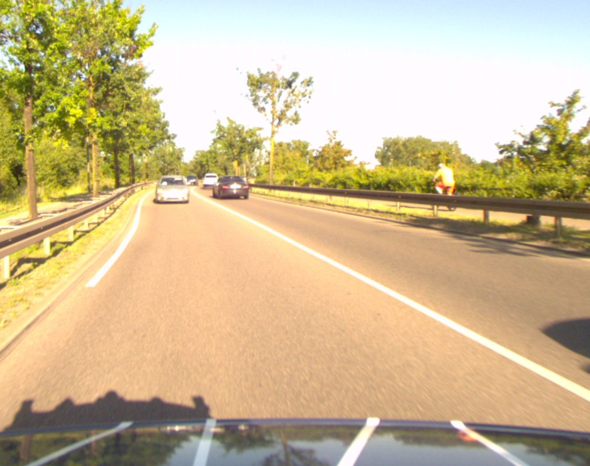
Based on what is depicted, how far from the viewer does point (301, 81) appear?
34.2 m

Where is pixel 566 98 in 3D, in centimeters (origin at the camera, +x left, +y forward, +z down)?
(-960, 1899, -497)

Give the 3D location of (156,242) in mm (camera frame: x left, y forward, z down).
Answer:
(3390, 11178, 230)

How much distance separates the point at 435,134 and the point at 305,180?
12.4 meters

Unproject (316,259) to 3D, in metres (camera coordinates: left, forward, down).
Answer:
(-0.31, 9.17, 0.47)

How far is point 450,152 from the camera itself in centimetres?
3123

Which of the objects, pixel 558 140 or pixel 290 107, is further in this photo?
pixel 290 107

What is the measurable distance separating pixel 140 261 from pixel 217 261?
4.78ft

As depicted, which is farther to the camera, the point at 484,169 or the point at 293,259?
the point at 484,169

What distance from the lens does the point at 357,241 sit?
11.4 metres

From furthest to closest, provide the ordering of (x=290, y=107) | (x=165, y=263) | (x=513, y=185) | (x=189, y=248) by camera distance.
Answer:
(x=290, y=107)
(x=513, y=185)
(x=189, y=248)
(x=165, y=263)

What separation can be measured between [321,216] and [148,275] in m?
10.2

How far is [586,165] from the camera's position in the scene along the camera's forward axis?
16231 millimetres

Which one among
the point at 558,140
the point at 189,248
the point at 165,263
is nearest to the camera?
the point at 165,263

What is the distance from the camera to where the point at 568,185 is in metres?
15.8

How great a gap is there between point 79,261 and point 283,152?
6012 cm

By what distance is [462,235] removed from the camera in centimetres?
1179

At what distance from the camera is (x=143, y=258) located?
9.13m

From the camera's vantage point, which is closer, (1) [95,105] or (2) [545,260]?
(2) [545,260]

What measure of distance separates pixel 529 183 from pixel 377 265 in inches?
403

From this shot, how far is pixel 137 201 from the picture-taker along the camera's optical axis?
25.4m

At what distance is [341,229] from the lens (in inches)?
538

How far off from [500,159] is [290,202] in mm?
9491
